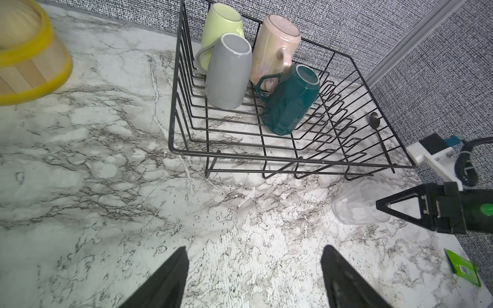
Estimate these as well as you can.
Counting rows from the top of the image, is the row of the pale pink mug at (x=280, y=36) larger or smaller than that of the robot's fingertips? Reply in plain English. The row number is smaller for the pale pink mug at (x=280, y=36).
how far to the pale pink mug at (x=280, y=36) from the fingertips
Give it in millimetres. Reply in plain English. About 347 mm from the pale pink mug at (x=280, y=36).
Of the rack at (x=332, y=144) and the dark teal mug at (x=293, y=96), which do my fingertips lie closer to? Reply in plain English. Go with the dark teal mug.
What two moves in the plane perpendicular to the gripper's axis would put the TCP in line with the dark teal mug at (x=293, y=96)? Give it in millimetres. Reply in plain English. To center the dark teal mug at (x=293, y=96) on the tool axis, the gripper moves 72 mm right and 41 mm up.
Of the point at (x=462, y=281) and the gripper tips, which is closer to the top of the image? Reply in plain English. The gripper tips are nearer the top of the image than the point at (x=462, y=281).
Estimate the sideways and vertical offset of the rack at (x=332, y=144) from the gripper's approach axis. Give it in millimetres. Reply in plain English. Aligning the claw with the rack at (x=332, y=144) in the tool frame takes 213 mm right and 90 mm down.
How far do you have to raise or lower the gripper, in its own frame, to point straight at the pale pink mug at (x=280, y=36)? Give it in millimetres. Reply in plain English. In the tool frame, the vertical correction needed to align with the pale pink mug at (x=280, y=36) is 131 mm up.
